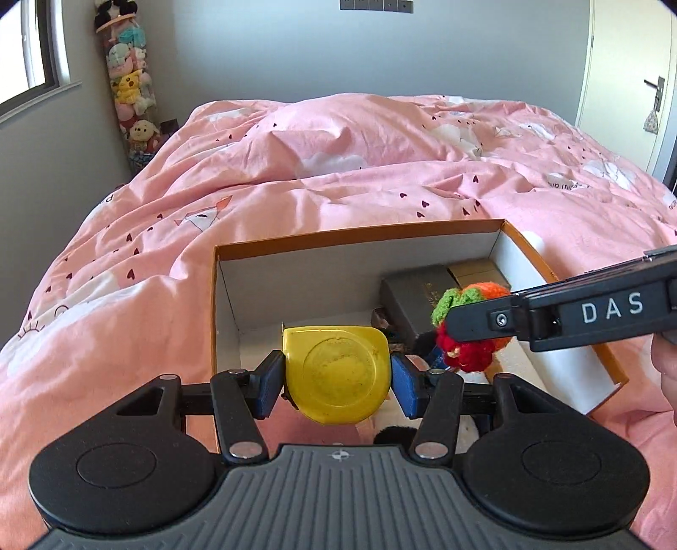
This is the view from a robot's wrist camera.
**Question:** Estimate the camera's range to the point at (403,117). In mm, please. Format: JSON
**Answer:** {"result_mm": 600}

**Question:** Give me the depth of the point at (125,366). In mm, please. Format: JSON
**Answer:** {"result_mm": 203}

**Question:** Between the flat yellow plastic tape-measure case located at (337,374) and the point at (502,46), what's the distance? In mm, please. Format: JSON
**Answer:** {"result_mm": 2320}

